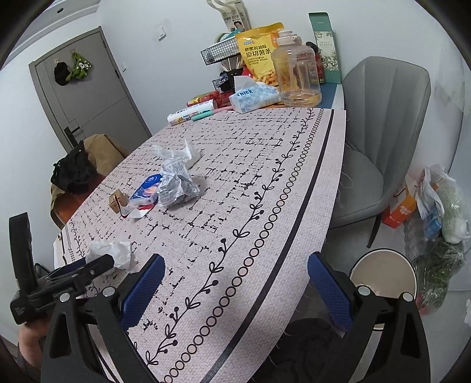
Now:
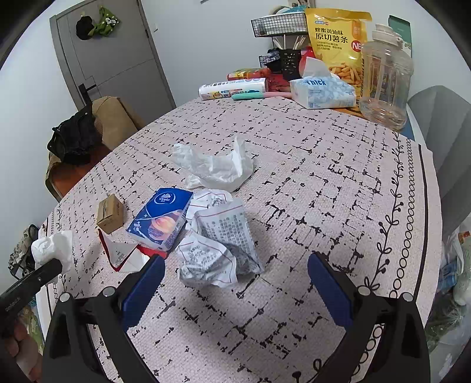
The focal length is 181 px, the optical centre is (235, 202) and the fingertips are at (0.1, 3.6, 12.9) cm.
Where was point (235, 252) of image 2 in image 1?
[181, 178]
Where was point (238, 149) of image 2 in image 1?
[187, 144]
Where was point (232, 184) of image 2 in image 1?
[186, 164]
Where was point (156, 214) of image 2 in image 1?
[146, 187]
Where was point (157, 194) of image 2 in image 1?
[146, 179]
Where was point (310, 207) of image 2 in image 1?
[230, 163]
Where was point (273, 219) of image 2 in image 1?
[208, 174]
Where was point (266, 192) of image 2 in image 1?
[206, 164]
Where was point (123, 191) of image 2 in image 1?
[123, 190]
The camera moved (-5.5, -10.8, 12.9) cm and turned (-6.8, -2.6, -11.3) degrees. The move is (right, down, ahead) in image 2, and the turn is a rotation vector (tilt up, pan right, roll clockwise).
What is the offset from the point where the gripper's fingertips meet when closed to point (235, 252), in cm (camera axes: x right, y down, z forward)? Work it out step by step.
Match in image 1: (181, 178)
Lens distortion: small
Without the rotation = (181, 178) rotated by (6.8, 2.6, 11.3) degrees = (196, 147)
Shift in y = 147 - 252 = -105 px
Pixels from centre = 147 - 202 = -55 px
Depth = (focal length · move down - pixels from centre · move ahead) / shift = (181 · (-10.8) - (-55) · 12.9) / (-105) = (-1954.8 - (-709.5)) / (-105) = -1245.3 / (-105) = 11.9 cm
Right of the camera = (x - centre x) · depth / focal length = (235 - 235) · 11.9 / 181 = 0.0 cm
Down from the camera = (y - centre y) · depth / focal length = (252 - 202) · 11.9 / 181 = 3.3 cm
Offset = (right, down, depth) - fingertips = (0.0, 3.3, 11.9) - (0.1, 3.6, 12.9) = (-0.1, -0.3, -1.0) cm
Would closing now pinch that exact spot? yes
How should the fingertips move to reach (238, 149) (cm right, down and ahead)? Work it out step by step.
Match in image 1: (187, 144)
Lens distortion: too large to triangulate
Estimated depth ≈ 19.5 cm
Right of the camera = (x - centre x) · depth / focal length = (238 - 235) · 19.5 / 181 = 0.3 cm
Down from the camera = (y - centre y) · depth / focal length = (149 - 202) · 19.5 / 181 = -5.7 cm
Offset = (right, down, depth) - fingertips = (0.3, -5.7, 19.5) - (0.1, 3.6, 12.9) = (0.2, -9.3, 6.6) cm
Would closing now pinch that exact spot? no
